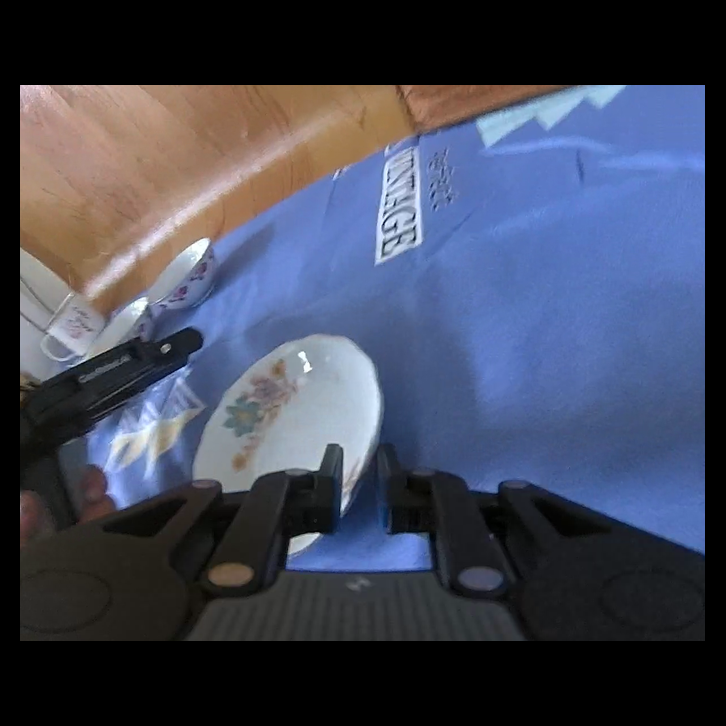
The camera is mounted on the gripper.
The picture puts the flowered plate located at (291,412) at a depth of 7.7 in.
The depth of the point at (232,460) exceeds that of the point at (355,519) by 1.2 in.
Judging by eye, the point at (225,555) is 2.4 in from the camera.
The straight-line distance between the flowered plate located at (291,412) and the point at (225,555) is 5.4 in.
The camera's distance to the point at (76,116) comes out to 16.6 in.
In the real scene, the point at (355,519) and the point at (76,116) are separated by 25.0 in, point to point.
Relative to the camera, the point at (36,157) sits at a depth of 18.3 in.
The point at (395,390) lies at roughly 7.8 in from the camera.
